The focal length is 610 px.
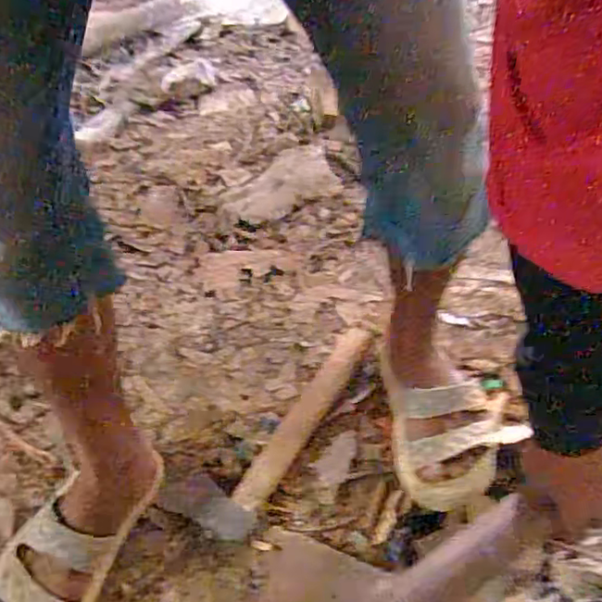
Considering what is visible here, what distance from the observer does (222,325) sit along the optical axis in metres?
0.943

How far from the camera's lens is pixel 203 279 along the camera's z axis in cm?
102.3

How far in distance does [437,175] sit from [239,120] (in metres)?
0.678

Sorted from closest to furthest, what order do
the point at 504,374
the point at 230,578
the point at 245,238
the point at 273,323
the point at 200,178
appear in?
the point at 230,578 → the point at 504,374 → the point at 273,323 → the point at 245,238 → the point at 200,178

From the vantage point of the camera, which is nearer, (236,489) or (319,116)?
(236,489)

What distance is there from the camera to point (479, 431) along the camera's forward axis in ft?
2.522

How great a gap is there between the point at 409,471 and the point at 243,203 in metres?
0.610

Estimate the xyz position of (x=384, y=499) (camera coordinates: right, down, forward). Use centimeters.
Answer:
(10.0, 23.6, 71.9)

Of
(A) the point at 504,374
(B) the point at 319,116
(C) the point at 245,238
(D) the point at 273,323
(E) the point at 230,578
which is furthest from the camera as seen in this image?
(B) the point at 319,116

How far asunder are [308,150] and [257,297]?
447 mm

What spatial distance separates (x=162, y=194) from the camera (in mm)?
1189

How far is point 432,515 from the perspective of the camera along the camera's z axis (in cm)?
71.3

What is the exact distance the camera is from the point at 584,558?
0.717m

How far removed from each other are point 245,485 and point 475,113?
613 millimetres

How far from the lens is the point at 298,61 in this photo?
1743mm

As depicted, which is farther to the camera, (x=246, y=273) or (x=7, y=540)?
(x=246, y=273)

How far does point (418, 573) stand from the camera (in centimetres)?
66.6

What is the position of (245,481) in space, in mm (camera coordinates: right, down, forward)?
(-67, 219, 735)

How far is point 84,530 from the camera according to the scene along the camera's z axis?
702 mm

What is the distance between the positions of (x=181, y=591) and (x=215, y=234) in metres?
0.616

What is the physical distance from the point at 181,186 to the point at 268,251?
27.9 cm

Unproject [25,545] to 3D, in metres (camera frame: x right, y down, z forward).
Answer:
(-0.311, 0.276, 0.686)

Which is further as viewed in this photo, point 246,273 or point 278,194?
point 278,194
